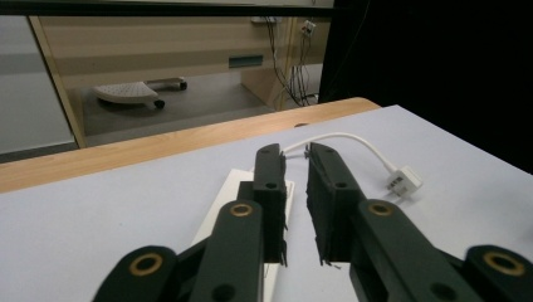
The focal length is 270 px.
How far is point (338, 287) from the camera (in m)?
0.26
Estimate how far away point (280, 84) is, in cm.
172.7
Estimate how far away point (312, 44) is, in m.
1.63
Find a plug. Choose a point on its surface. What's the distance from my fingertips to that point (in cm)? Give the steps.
Where the fingertips would meet: at (290, 169), depth ≈ 11.4 cm
Plug: at (404, 180), depth ≈ 35.9 cm
Forward = object depth - fingertip depth = 35.9 - 11.4 = 24.5 cm
Right of the fingertips ≈ 17.2 cm
Down from the fingertips ≈ 3.1 cm
Straight-line distance = √(forward² + right² + down²) = √(24.5² + 17.2² + 3.1²) = 30.1 cm
